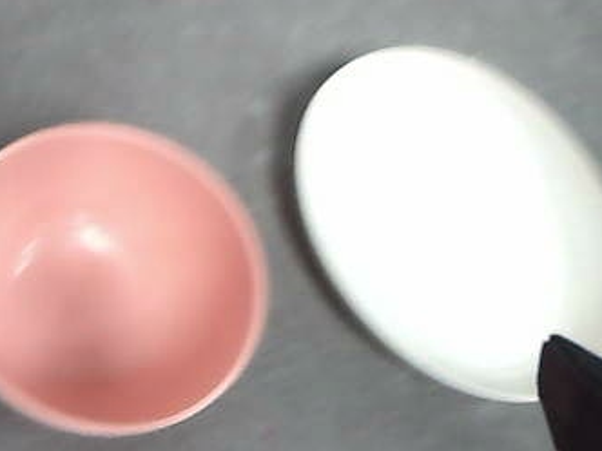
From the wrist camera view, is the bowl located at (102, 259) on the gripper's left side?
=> Yes
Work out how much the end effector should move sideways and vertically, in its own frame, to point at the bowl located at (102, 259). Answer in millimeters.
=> The gripper should go 59 millimeters to the left and 89 millimeters down.
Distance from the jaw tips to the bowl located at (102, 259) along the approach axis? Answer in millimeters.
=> Roughly 208 millimeters ahead of the tips.
